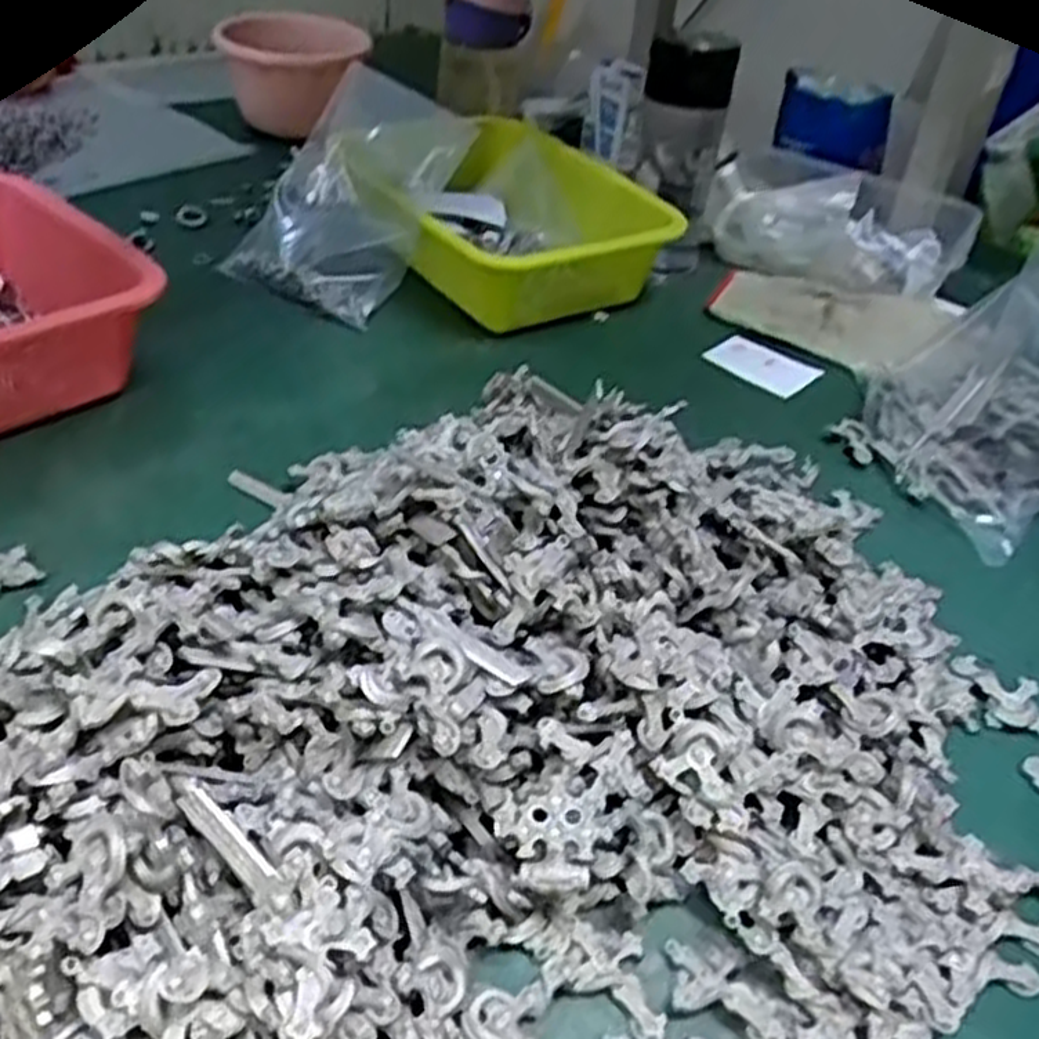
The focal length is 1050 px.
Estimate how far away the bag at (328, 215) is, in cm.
81.6
